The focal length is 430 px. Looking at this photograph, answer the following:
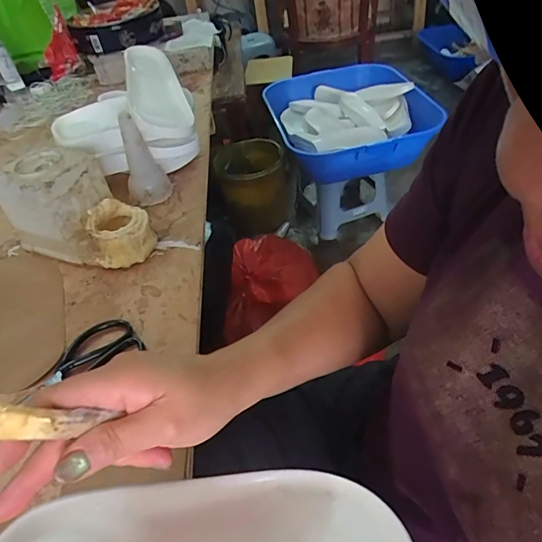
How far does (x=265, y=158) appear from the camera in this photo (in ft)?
5.862

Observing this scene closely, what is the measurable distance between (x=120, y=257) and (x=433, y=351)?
446 millimetres

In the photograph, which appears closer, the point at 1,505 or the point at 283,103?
the point at 1,505

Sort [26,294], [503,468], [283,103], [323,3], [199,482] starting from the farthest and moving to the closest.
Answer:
[323,3]
[283,103]
[26,294]
[199,482]
[503,468]

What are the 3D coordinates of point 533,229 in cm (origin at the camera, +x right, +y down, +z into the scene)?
(6.0, -0.9, 9.8)

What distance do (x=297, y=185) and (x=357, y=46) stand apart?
1.305 m

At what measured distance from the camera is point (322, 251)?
165.5cm

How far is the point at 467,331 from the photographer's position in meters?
0.238

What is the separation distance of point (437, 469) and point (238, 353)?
0.145m

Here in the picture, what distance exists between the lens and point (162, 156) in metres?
0.715

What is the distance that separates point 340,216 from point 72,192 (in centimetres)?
120.7

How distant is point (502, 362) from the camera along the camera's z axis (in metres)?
0.228

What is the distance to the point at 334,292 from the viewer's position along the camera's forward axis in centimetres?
41.0

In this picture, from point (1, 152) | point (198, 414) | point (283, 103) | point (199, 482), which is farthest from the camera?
point (283, 103)

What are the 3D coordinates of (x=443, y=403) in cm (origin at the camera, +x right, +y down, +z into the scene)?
(9.9, 7.6, 24.6)

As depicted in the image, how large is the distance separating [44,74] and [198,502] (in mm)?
1230

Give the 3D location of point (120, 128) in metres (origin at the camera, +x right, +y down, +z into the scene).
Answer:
(-0.226, -0.214, 0.648)

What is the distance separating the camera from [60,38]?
112.3 centimetres

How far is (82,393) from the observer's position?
0.756 feet

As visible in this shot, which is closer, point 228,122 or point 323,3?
point 228,122

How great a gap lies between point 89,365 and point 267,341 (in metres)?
0.248

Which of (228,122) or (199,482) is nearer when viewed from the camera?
(199,482)

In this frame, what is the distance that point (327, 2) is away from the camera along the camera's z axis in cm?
225.9
